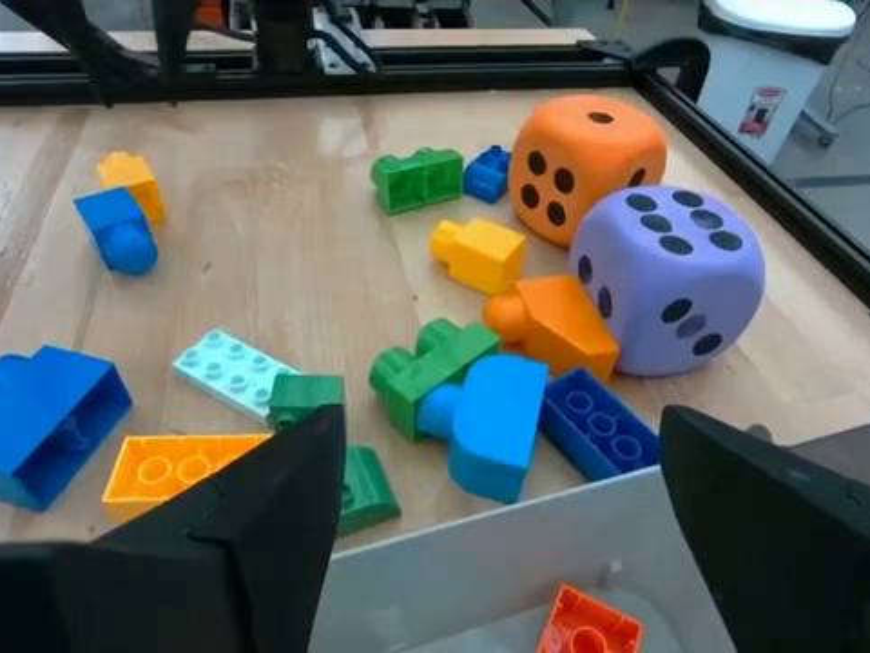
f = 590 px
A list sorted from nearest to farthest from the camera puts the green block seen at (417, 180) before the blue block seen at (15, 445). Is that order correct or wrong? wrong
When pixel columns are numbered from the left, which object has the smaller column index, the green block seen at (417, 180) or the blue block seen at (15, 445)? the blue block
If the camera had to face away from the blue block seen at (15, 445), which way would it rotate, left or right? right
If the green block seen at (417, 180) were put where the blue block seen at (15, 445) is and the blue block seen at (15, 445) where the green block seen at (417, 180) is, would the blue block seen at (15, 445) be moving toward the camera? no
